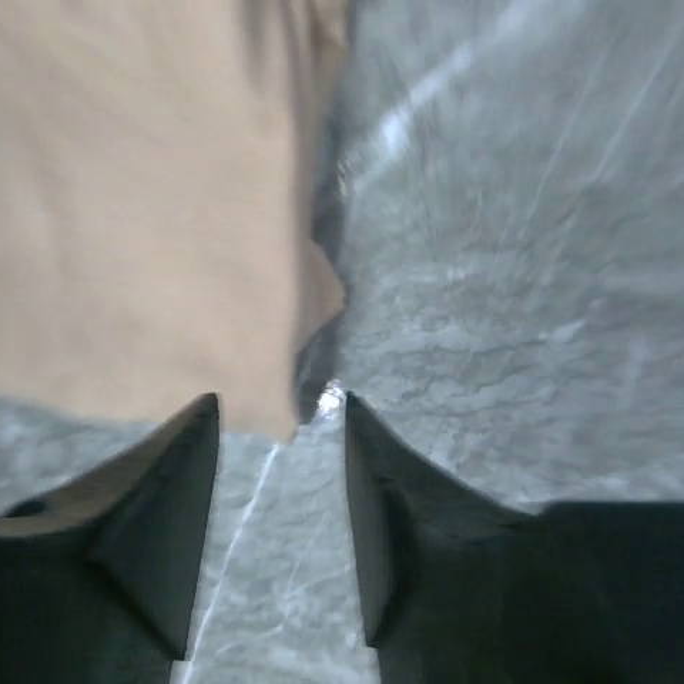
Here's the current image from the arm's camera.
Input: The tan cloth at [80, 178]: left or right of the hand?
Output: Left
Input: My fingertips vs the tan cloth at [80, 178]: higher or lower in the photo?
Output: Lower
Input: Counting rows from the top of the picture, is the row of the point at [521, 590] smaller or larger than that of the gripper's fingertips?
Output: Larger
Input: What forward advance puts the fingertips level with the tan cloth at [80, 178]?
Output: About 0.124 meters
